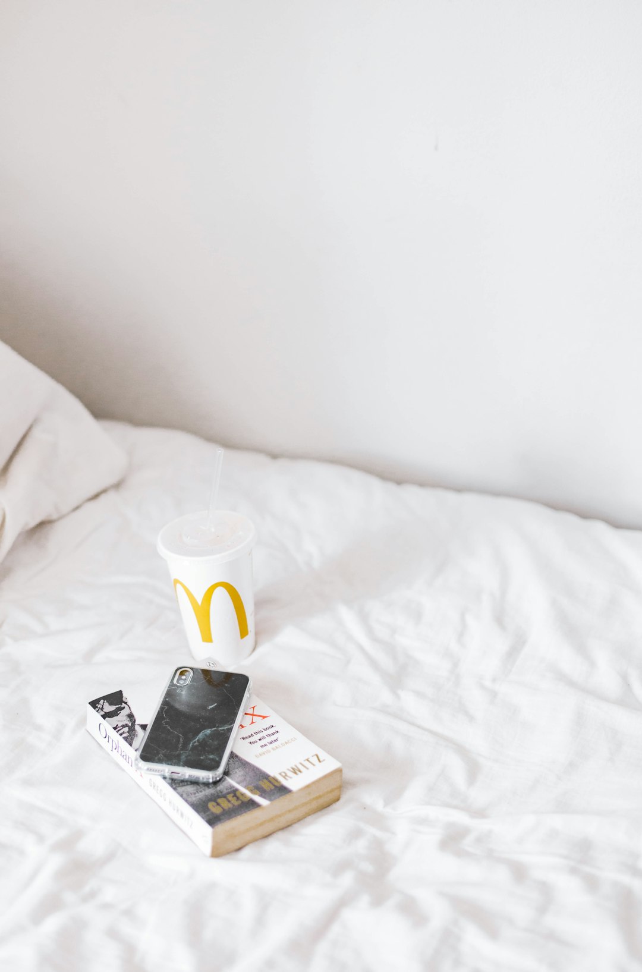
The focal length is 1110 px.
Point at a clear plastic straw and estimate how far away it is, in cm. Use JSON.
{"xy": [214, 489], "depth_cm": 114.1}
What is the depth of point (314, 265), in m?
1.415
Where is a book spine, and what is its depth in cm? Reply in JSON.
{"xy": [151, 783], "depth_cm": 95.4}
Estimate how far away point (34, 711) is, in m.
1.066
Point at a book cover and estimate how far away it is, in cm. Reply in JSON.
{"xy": [246, 783], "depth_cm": 93.7}
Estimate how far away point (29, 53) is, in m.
1.458
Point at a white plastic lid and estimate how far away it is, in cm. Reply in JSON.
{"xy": [206, 540], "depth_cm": 110.8}
